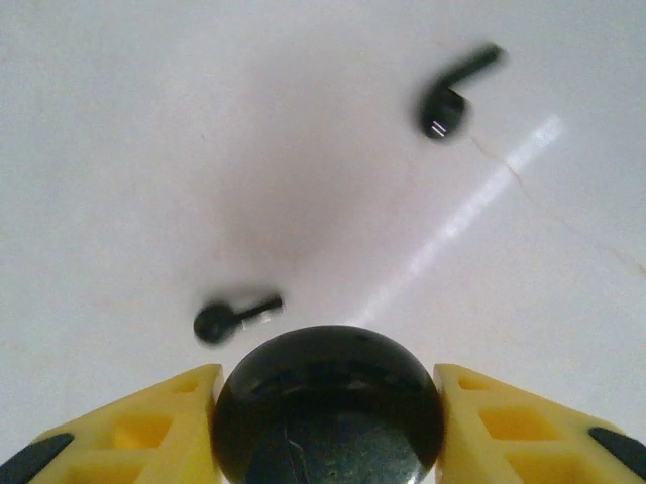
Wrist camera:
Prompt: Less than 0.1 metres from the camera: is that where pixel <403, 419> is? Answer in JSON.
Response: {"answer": true}

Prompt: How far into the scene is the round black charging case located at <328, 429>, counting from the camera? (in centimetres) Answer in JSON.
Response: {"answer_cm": 7}

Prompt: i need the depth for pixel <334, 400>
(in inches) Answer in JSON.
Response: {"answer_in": 3}

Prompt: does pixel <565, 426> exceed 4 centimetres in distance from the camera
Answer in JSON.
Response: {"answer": true}

